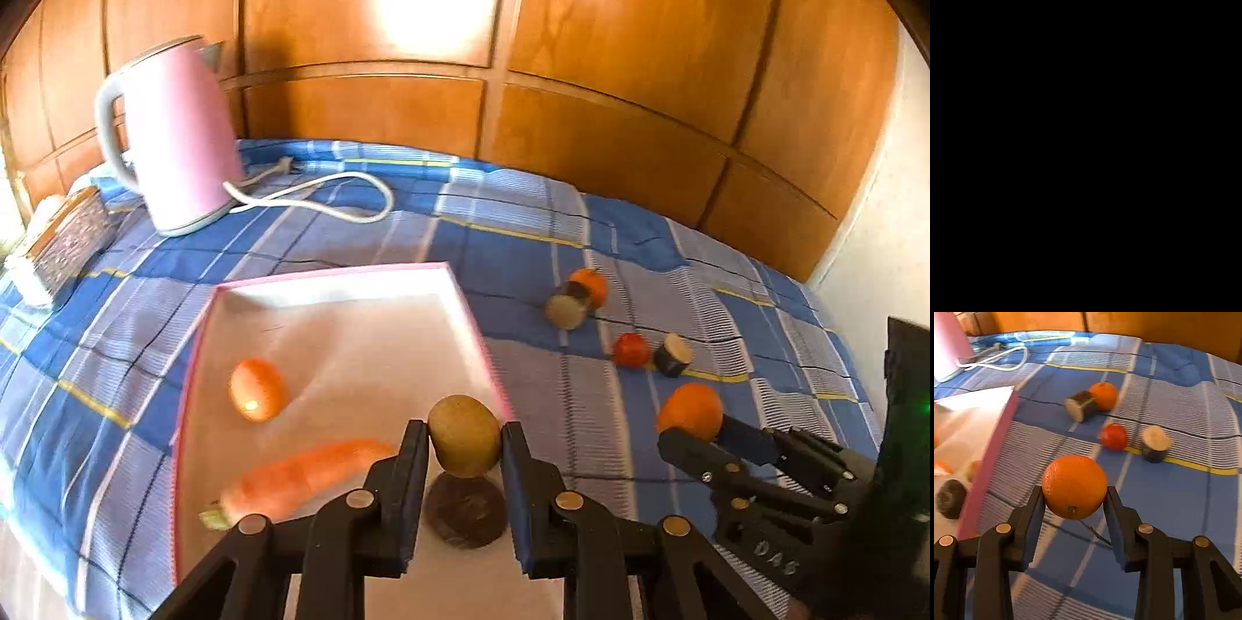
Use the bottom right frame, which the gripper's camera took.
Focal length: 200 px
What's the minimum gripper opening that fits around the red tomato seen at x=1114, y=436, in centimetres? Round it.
3 cm
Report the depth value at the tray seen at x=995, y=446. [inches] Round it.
9 in
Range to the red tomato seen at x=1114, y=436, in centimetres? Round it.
20 cm
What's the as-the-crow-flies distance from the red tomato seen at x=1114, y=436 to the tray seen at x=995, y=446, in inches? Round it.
5 in
